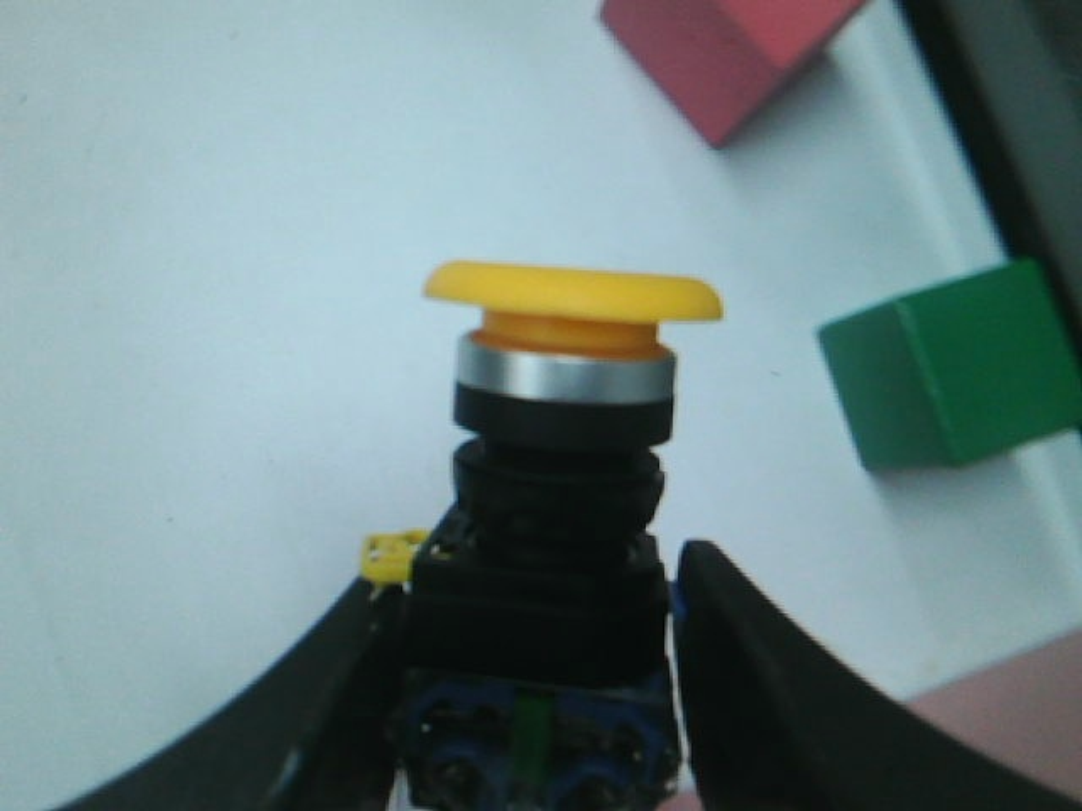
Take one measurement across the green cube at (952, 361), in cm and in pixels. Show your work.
Real size ≈ 5.0 cm
Edges: (928, 289), (984, 457)
Size in pixels = sqrt((984 - 928)^2 + (457 - 289)^2) = 177 px
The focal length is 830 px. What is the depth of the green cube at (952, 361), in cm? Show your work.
Distance = focal length * real size / size in pixels = 830 * 5.0 / 177 = 23.4 cm
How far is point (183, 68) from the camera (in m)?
0.261
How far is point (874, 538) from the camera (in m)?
0.281
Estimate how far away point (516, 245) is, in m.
0.271
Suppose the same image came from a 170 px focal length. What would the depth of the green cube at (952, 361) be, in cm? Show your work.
Distance = focal length * real size / size in pixels = 170 * 5.0 / 177 = 4.8 cm
